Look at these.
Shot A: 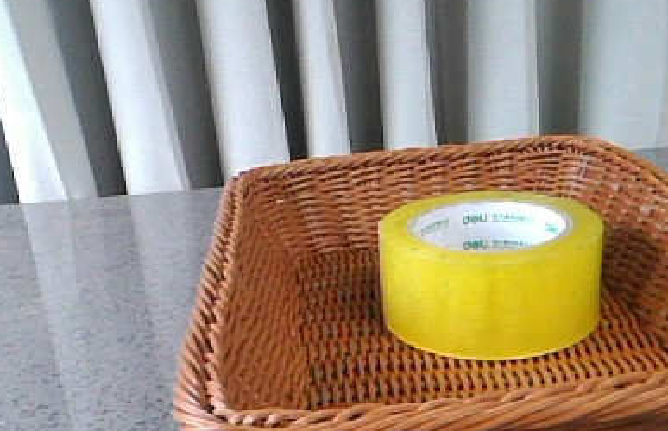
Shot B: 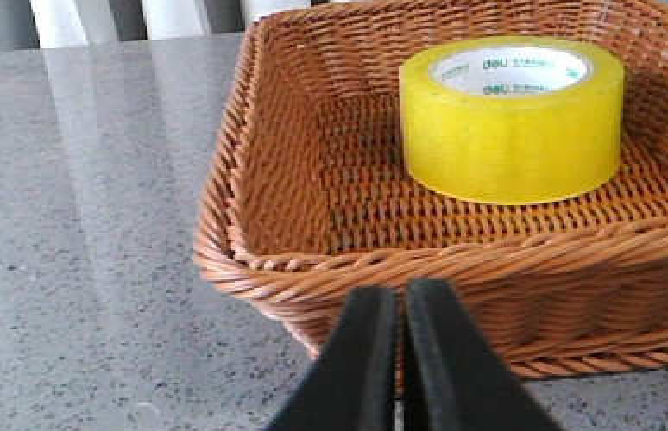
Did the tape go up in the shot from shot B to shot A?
no
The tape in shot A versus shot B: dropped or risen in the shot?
dropped
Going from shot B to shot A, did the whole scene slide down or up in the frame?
down
